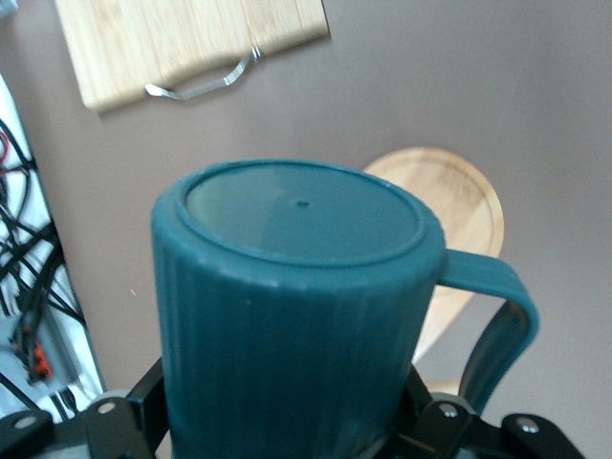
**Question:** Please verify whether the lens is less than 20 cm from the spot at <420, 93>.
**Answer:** no

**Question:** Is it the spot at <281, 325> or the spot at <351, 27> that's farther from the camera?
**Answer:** The spot at <351, 27> is deeper.

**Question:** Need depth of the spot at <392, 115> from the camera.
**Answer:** Roughly 32.2 cm from the viewpoint.

